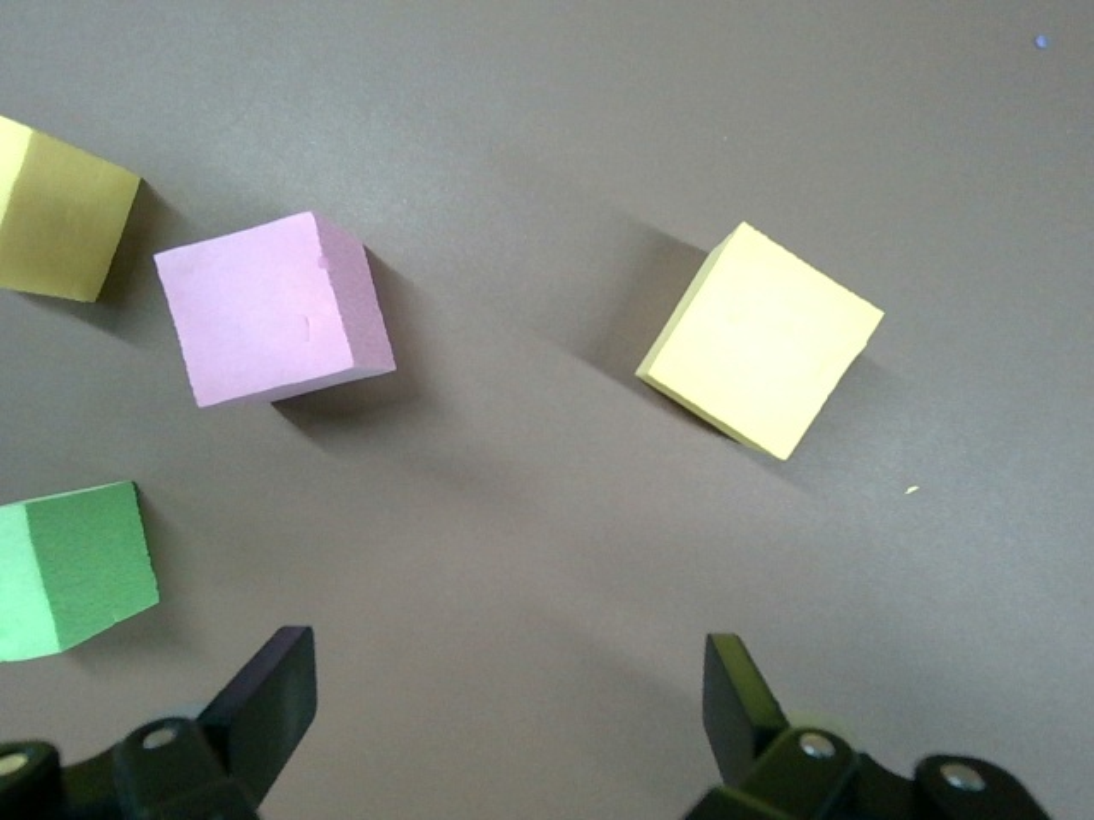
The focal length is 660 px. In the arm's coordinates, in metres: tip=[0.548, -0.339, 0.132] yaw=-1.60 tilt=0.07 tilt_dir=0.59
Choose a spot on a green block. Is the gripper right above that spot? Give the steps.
Green block: pixel (77, 573)
Where the gripper would land: (542, 543)
Error right in the image ≈ -0.190 m
Error up in the image ≈ -0.003 m
Image right, in the arm's axes = (cos(yaw), sin(yaw)) = (cos(-1.60), sin(-1.60)) = (-0.029, -1.000)
Image up, in the arm's axes = (-sin(yaw), cos(yaw)) = (1.000, -0.029)
Move = error right · image right + error up · image up = -0.190 · (-0.029, -1.000) + (-0.003) · (1.000, -0.029) = (0.003, 0.190) m
Target = tip + move = (0.548, -0.339) + (0.003, 0.190) = (0.551, -0.149) m
Length of the move = √(0.003² + 0.190²) = 0.190 m
Lined up (within 0.02 m)? 0.190 ≥ 0.02, so no
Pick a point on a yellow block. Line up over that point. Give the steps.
Yellow block: pixel (764, 333)
Where the gripper would land: (542, 543)
Error right in the image ≈ 0.083 m
Error up in the image ≈ 0.088 m
Image right, in the arm's axes = (cos(yaw), sin(yaw)) = (cos(-1.60), sin(-1.60)) = (-0.029, -1.000)
Image up, in the arm's axes = (-sin(yaw), cos(yaw)) = (1.000, -0.029)
Move = error right · image right + error up · image up = 0.083 · (-0.029, -1.000) + 0.088 · (1.000, -0.029) = (0.086, -0.086) m
Target = tip + move = (0.548, -0.339) + (0.086, -0.086) = (0.634, -0.425) m
Length of the move = √(0.086² + (-0.086)²) = 0.122 m
Already lined up (within 0.02 m)? 0.122 ≥ 0.02, so no
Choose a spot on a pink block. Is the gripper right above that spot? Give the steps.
Pink block: pixel (276, 308)
Where the gripper would land: (542, 543)
Error right in the image ≈ -0.093 m
Error up in the image ≈ 0.101 m
Image right, in the arm's axes = (cos(yaw), sin(yaw)) = (cos(-1.60), sin(-1.60)) = (-0.029, -1.000)
Image up, in the arm's axes = (-sin(yaw), cos(yaw)) = (1.000, -0.029)
Move = error right · image right + error up · image up = -0.093 · (-0.029, -1.000) + 0.101 · (1.000, -0.029) = (0.104, 0.090) m
Target = tip + move = (0.548, -0.339) + (0.104, 0.090) = (0.652, -0.249) m
Length of the move = √(0.104² + 0.090²) = 0.138 m
Lined up (within 0.02 m)? 0.138 ≥ 0.02, so no
